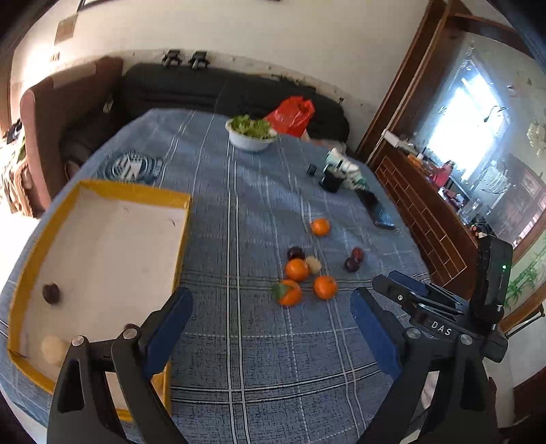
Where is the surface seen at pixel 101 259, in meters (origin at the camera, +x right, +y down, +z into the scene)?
(-0.239, 0.042, 0.220)

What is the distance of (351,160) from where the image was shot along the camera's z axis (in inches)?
30.35

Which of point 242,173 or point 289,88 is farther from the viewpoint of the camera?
point 289,88

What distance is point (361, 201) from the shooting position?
557 millimetres

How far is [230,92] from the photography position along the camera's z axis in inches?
47.74

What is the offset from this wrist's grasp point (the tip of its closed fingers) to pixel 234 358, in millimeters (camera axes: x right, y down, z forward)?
(-44, 115, 80)

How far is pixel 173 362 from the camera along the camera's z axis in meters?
0.18

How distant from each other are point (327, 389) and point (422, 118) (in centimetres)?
174.8

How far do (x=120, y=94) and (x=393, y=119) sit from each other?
81.45 inches

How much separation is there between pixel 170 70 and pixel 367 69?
1.61m

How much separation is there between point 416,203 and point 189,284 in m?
1.19

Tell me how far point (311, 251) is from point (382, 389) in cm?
27.2

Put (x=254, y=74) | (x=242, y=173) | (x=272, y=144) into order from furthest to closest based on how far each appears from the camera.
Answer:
1. (x=254, y=74)
2. (x=272, y=144)
3. (x=242, y=173)

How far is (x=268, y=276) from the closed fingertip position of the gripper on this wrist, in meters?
0.18

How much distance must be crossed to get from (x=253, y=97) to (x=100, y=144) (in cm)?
105.8

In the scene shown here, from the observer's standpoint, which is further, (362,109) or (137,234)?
(362,109)

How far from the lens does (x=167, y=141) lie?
0.46 metres

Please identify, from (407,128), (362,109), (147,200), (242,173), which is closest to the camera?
(147,200)

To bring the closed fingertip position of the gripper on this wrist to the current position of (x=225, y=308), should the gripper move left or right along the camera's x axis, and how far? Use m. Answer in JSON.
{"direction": "left", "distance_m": 0.060}

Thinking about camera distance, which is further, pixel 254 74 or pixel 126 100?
pixel 254 74

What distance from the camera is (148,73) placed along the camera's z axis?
979 millimetres

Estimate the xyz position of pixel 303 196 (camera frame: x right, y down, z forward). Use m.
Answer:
(0.072, -0.076, 0.474)

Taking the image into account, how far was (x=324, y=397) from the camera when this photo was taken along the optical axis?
0.650ft

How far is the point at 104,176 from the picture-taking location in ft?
1.03

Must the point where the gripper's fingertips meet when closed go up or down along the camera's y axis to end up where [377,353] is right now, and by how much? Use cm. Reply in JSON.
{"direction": "down", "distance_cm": 1.9}

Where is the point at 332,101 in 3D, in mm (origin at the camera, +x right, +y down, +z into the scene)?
(487, -1038, 1418)

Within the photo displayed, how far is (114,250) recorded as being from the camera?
0.782ft
